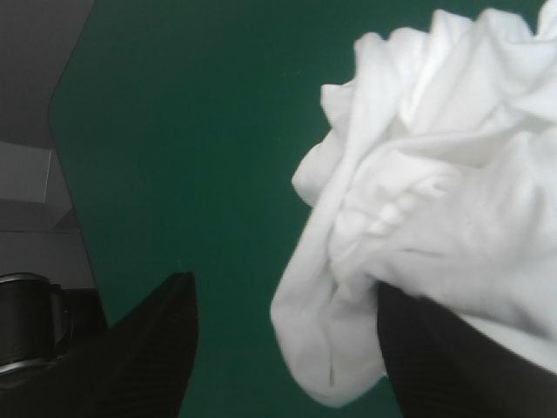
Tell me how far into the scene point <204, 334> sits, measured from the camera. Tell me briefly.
Measured from the camera, point <204, 334> is 0.324 m away.
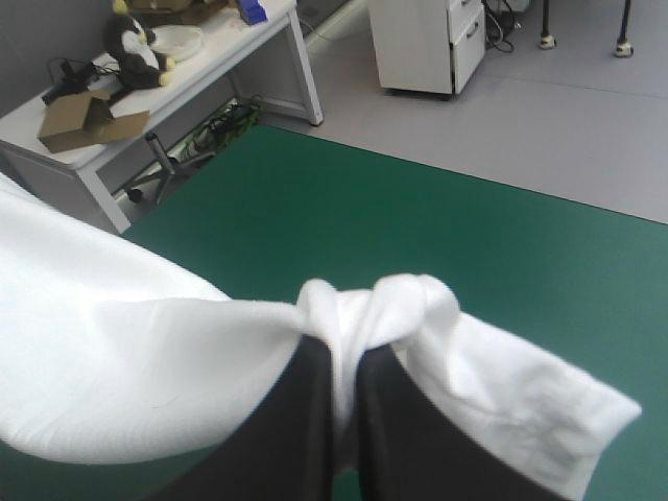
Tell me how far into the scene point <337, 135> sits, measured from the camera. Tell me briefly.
Measured from the camera, point <337, 135> is 2.520 m away.
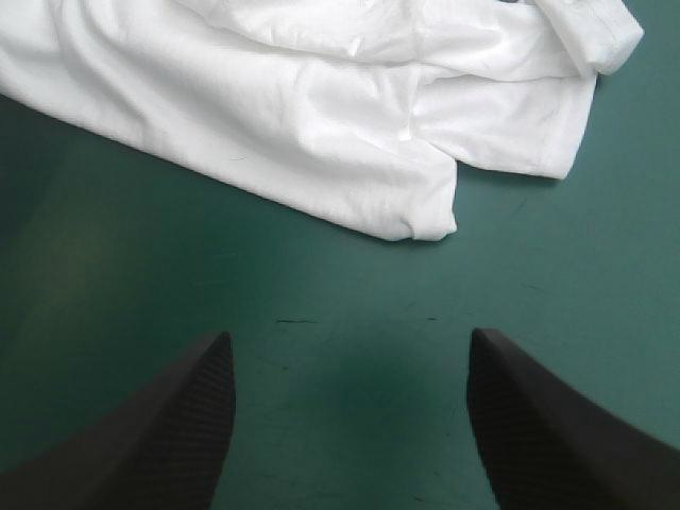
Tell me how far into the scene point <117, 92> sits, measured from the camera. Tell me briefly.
Measured from the camera, point <117, 92> is 0.311 m away.
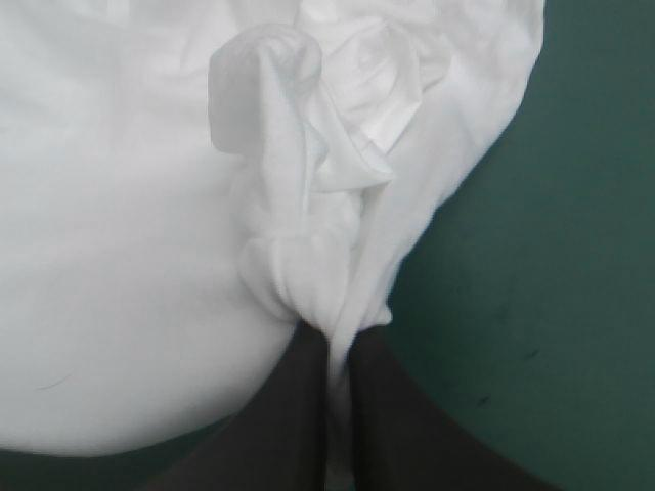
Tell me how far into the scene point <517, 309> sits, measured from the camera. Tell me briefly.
Measured from the camera, point <517, 309> is 0.260 m away.
